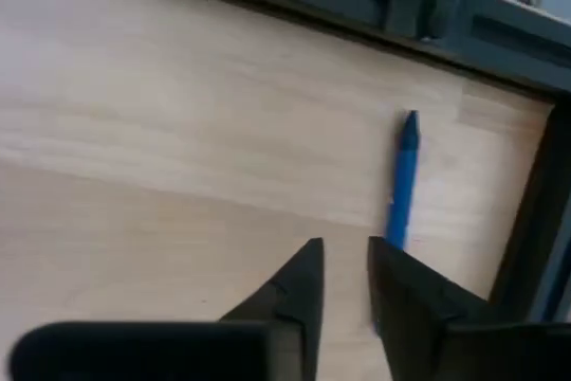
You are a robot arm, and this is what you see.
If this photo were placed immediately to the left of another photo, would the blue pen located at (409, 138) be closer to the join than to this photo's outer edge?
Answer: yes
Scanning the photo from top to bottom, which of the black frame rail located at (492, 37) or the blue pen located at (409, 138) would you reach first?
Answer: the black frame rail
